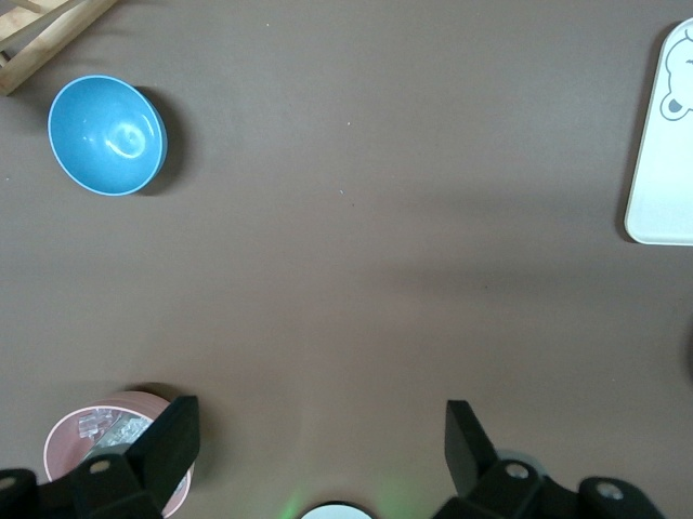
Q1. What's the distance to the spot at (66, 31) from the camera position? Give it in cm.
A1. ~49.6cm

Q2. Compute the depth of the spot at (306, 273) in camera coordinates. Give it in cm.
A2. ~57.8cm

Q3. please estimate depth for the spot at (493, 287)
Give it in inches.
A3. ~22.7in

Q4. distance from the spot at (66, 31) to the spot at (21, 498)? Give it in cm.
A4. ~58.3cm

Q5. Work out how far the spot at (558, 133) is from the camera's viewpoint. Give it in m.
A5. ~0.523m

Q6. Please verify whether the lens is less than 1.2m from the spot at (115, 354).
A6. yep

